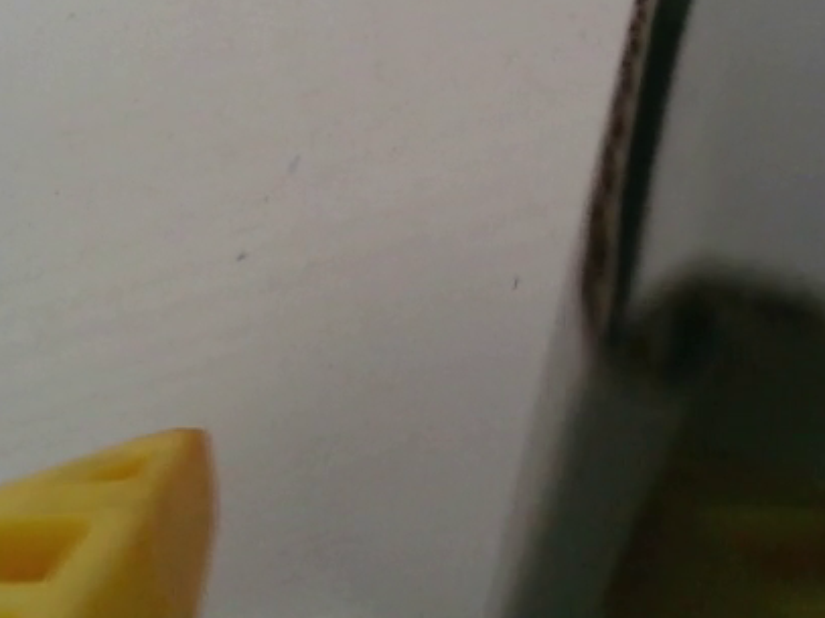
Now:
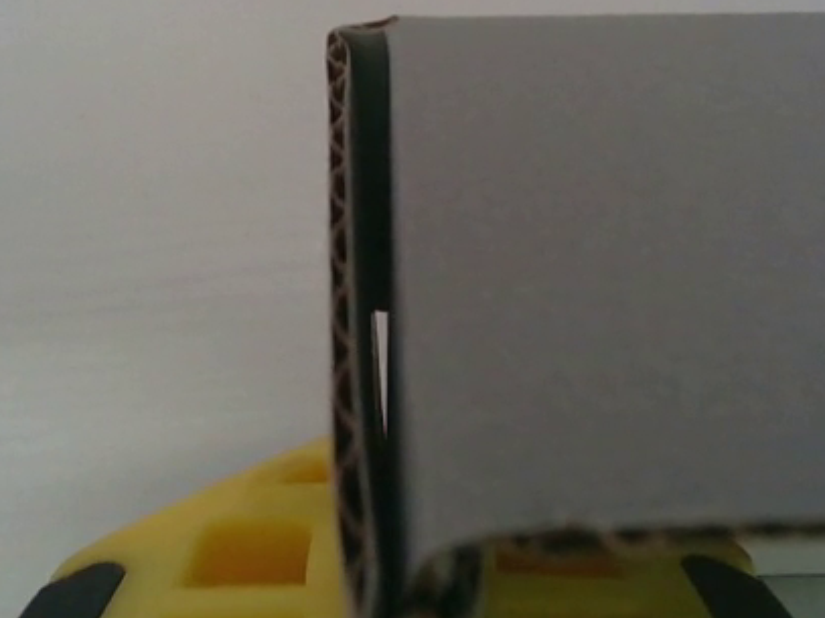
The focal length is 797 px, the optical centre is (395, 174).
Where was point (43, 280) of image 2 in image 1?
out of view
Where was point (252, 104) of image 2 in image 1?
[81, 32]
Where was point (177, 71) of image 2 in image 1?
out of view
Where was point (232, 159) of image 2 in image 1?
[65, 112]
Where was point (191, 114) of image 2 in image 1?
[1, 65]
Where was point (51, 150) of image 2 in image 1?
out of view
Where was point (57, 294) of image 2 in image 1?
out of view
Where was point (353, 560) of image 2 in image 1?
on the gripper
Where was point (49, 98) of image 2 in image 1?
out of view
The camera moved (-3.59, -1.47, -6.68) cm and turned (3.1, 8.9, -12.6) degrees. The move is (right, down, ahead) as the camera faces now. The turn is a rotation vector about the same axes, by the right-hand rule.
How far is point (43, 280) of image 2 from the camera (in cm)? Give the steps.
Match in image 1: out of view, so can't triangulate
Depth ≈ 18.0 cm
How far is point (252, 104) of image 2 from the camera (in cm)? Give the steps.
Match in image 1: (81, 32)
Lens distortion: small
Without the rotation = (81, 32) rotated by (-3.1, -8.9, 12.6) degrees = (-29, -16)
Shift in x = -29 − 252 = -281 px
Pixels from centre = -29 − 395 = -424 px
Depth = (focal length × move right − pixels from centre × move ahead) / shift = (797 × (-3.59) − (-424) × (-6.68)) / (-281) = (-2861.23 − 2832.32) / (-281) = -5693.55 / (-281) = 20.3 cm
